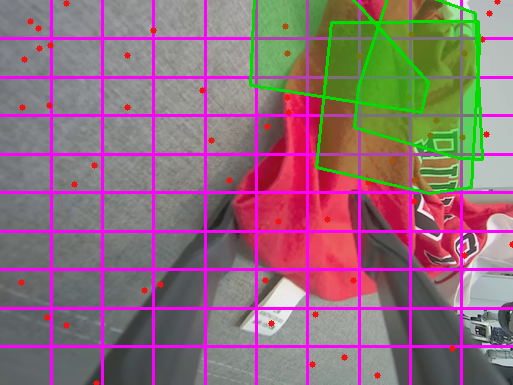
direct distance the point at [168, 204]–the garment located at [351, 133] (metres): 0.08
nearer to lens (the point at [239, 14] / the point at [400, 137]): point at [239, 14]
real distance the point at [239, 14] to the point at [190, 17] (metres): 0.02
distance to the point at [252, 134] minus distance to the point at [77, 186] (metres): 0.03
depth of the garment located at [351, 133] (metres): 0.11
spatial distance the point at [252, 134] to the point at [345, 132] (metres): 0.04
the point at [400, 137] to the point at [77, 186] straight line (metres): 0.13
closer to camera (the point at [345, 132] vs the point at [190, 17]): point at [190, 17]
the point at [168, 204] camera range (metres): 0.09
